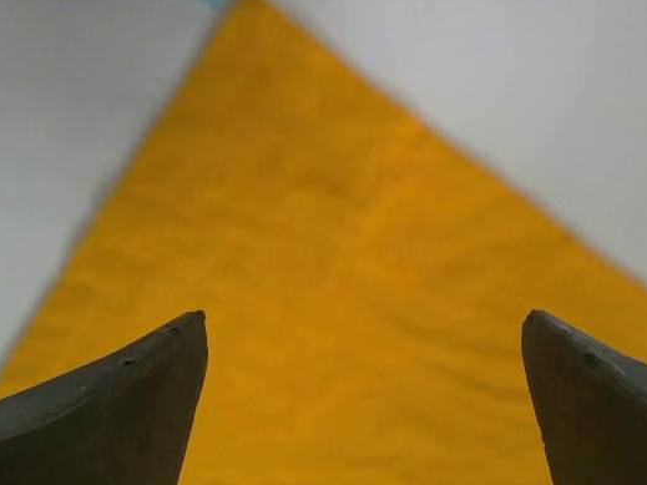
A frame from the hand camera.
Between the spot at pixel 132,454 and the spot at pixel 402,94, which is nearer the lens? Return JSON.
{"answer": "spot at pixel 132,454"}
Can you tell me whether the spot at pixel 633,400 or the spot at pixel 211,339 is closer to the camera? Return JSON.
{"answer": "spot at pixel 633,400"}
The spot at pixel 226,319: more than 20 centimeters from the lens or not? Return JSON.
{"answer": true}
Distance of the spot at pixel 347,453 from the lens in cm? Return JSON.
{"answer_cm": 26.2}
